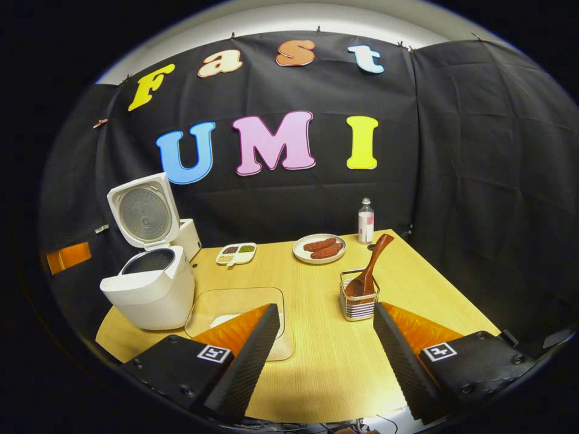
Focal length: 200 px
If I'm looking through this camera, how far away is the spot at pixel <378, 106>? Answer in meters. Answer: ~0.772 metres
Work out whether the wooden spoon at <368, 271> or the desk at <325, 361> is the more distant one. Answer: the wooden spoon
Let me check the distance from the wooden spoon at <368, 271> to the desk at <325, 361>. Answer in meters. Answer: ~0.248 metres
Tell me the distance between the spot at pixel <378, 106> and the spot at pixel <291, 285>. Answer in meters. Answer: ~1.011 metres
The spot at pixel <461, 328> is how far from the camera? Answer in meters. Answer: ~0.234 metres
